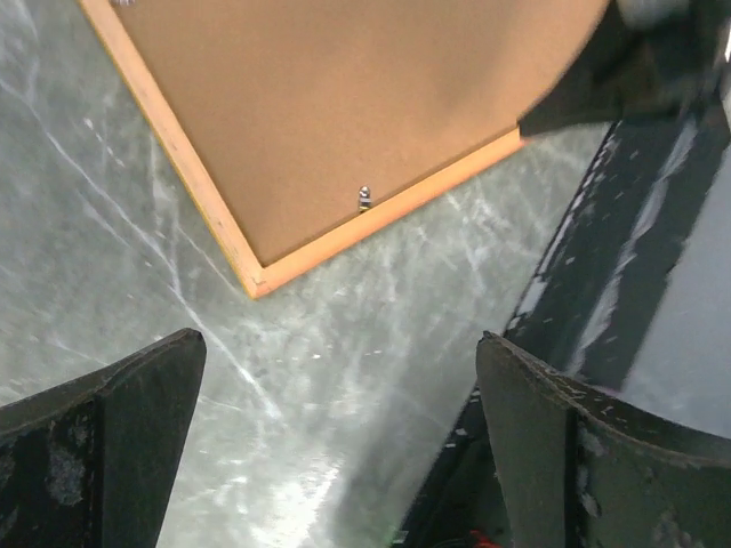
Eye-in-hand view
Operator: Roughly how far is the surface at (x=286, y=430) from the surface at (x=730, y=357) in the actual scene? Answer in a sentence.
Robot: The straight-line distance between the surface at (x=286, y=430) and the surface at (x=730, y=357) is 40.5cm.
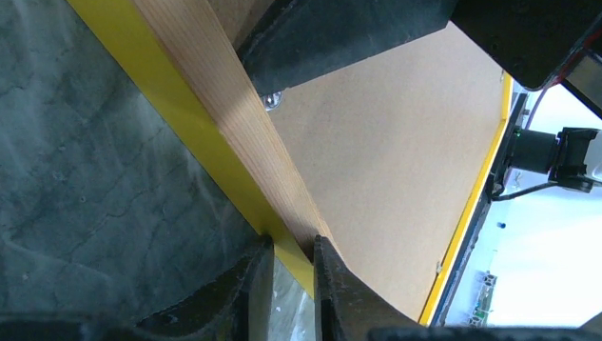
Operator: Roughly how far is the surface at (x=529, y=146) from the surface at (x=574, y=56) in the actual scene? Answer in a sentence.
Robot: The straight-line distance between the surface at (x=529, y=146) and the surface at (x=574, y=56) is 56.7cm.
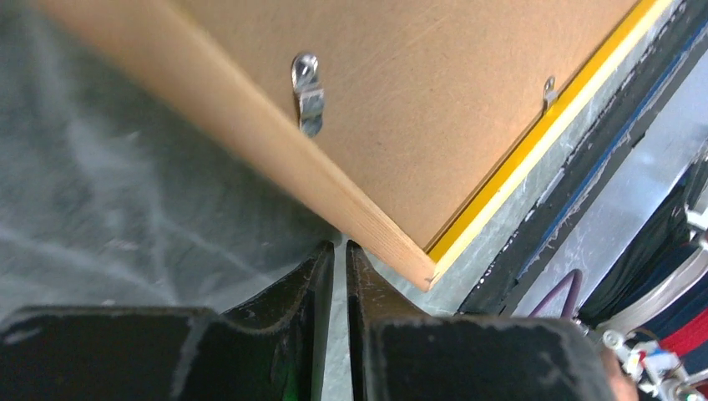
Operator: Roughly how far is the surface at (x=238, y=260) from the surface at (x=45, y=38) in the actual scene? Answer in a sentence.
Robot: The straight-line distance between the surface at (x=238, y=260) and the surface at (x=45, y=38) is 8.0cm.
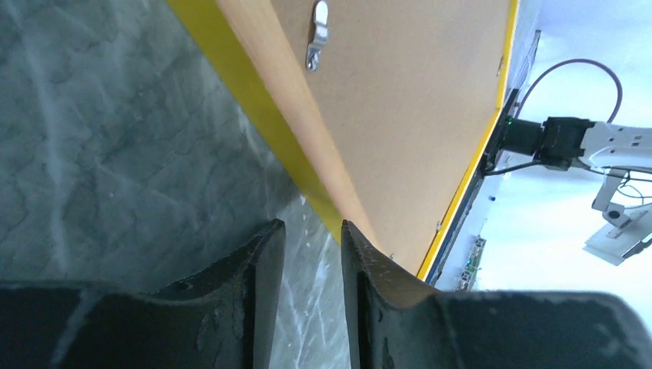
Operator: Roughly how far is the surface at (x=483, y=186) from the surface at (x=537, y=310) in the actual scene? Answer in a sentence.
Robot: The straight-line distance between the surface at (x=483, y=186) and the surface at (x=537, y=310) is 75.6cm.
